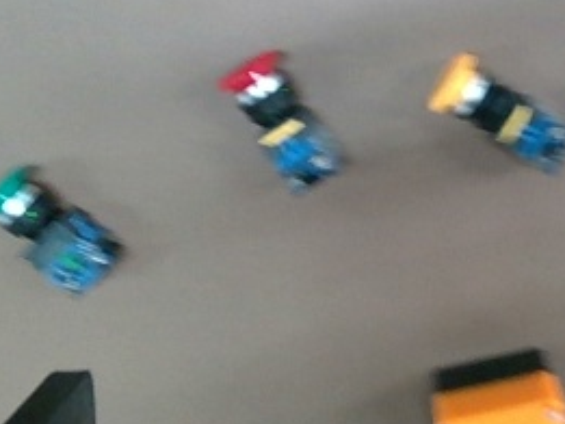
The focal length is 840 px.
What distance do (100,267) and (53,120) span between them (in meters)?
0.091

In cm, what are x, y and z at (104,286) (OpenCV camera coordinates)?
(-10.7, 4.4, 54.7)

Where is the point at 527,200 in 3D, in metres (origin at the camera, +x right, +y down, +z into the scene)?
(0.147, -0.007, 0.495)

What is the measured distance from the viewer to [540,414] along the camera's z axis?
1.559 ft

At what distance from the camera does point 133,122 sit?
1.675 ft

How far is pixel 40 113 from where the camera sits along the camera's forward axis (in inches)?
20.31

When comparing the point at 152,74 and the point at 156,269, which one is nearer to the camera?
the point at 152,74

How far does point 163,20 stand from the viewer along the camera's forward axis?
0.488m

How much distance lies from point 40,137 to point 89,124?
0.103 feet

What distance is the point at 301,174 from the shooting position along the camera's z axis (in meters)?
0.478

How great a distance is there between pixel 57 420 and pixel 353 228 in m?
0.377

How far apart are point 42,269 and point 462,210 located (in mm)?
248

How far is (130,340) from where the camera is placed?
55.7cm

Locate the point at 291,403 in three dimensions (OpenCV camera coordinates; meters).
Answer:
(0.007, 0.120, 0.557)

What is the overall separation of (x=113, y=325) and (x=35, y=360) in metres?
0.056

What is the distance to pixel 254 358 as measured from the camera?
550 millimetres

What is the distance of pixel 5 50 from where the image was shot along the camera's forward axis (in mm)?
506

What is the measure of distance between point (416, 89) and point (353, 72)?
0.038m

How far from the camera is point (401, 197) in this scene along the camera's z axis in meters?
0.505
